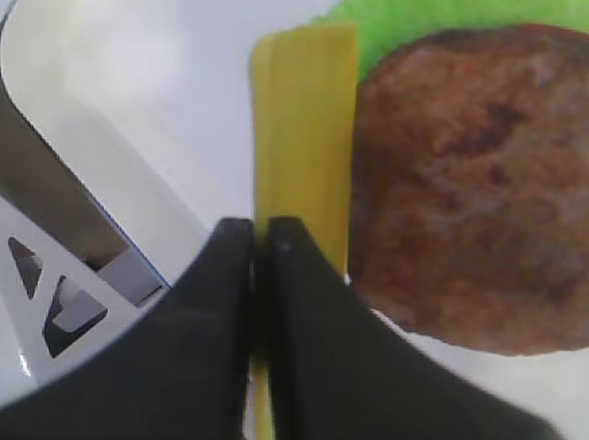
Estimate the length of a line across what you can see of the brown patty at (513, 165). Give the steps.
True size ≈ 8.4 cm
Opposite edges: (513, 27), (513, 353)
Size in pixels = 353 − 27 = 326 px
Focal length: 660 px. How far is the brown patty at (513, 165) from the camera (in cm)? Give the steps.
Depth = focal length × true size ÷ size in pixels = 660 × 8.4 ÷ 326 = 17.0 cm
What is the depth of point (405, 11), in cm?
20.1
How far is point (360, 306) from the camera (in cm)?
8.5
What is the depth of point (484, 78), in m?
0.17
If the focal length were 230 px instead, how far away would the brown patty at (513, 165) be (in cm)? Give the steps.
Depth = focal length × true size ÷ size in pixels = 230 × 8.4 ÷ 326 = 5.9 cm
